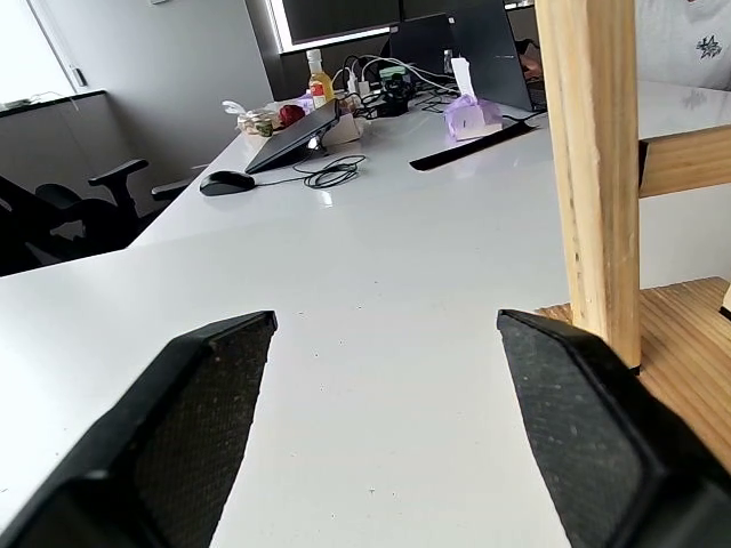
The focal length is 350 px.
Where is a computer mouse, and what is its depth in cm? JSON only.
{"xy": [222, 183], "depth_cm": 64.5}
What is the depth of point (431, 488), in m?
0.184
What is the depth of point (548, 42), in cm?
12.7
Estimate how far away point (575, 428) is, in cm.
6.3
